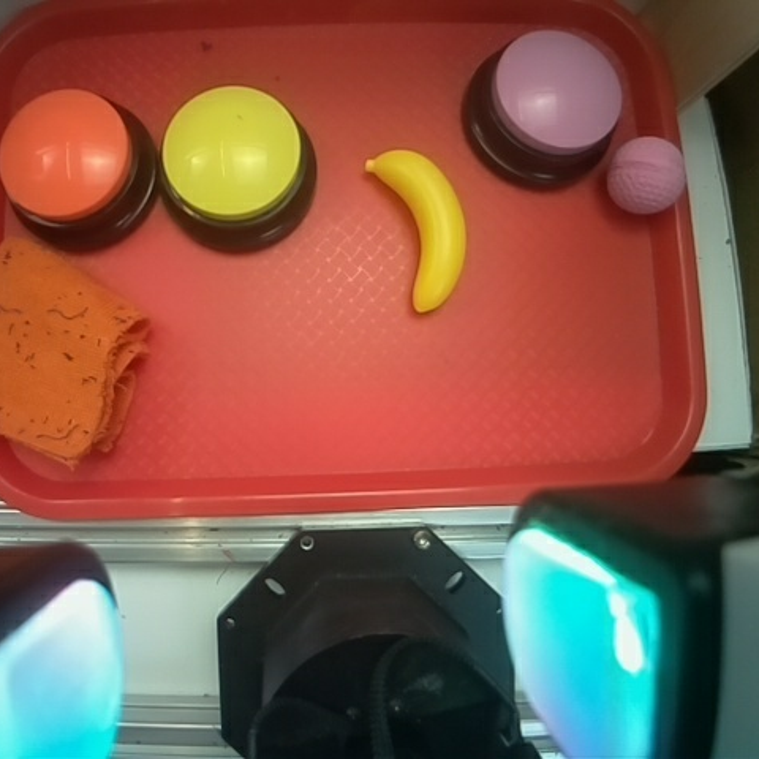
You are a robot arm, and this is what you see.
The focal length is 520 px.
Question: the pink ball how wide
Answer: 3.9 cm.

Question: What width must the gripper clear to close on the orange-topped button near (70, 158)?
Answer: 7.1 cm.

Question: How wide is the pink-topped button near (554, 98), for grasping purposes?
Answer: 7.0 cm.

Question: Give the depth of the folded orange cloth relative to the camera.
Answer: 25.6 cm.

